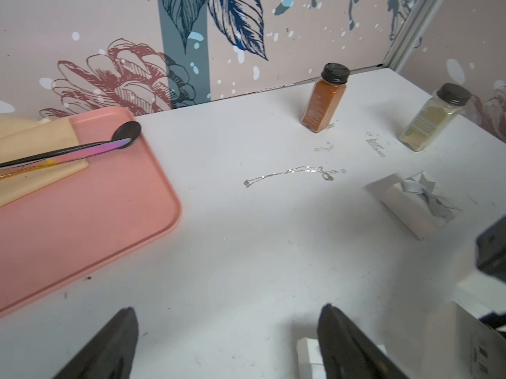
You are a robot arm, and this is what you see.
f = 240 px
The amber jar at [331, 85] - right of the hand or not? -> yes
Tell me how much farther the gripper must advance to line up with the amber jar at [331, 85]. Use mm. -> 354mm
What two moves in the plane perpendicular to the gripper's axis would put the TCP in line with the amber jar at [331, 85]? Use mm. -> 171mm right and 45mm up
